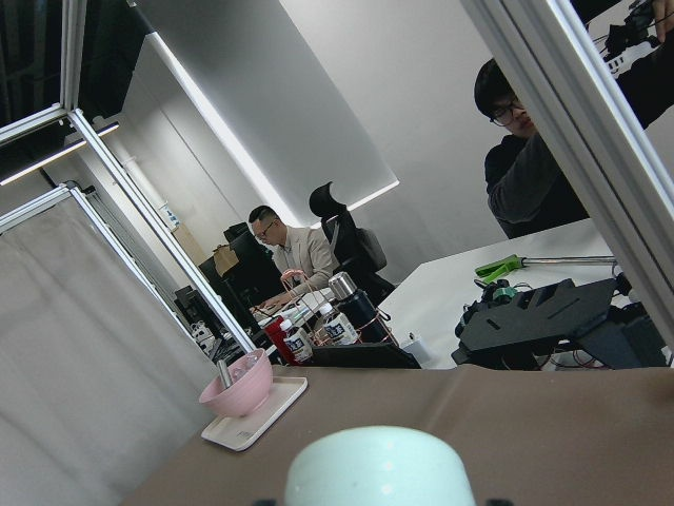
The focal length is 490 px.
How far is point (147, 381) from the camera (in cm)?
182.4
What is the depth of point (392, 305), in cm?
159.0
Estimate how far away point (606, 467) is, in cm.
45.4
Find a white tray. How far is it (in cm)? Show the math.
Location: (233, 432)
Endpoints: (218, 443), (304, 378)
Span in the image = sqrt((304 - 218)^2 + (443 - 378)^2) = 108 px
Actual span: about 25.2 cm
Depth = focal length * actual span / span in the image = 490 * 25.2 / 108 = 114.3 cm
